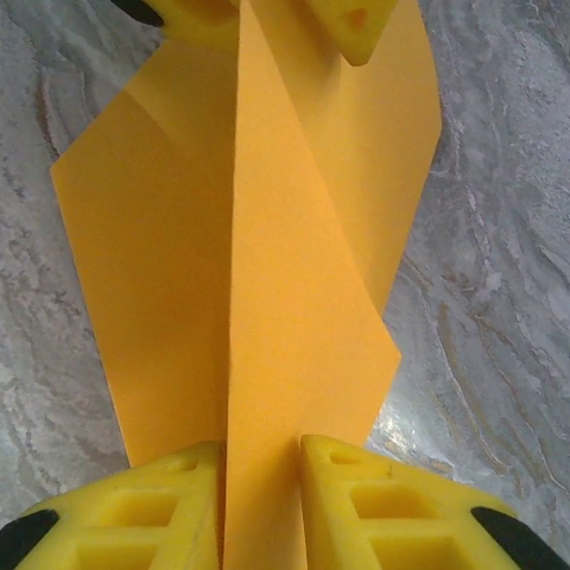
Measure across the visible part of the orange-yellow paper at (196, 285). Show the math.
Physical size ~ 8.8 cm
Endpoints: (82, 285), (391, 285)
Size in the image = 391 - 82 = 309 px
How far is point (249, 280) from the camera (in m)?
0.082
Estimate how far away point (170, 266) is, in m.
0.112
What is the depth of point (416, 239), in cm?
15.5
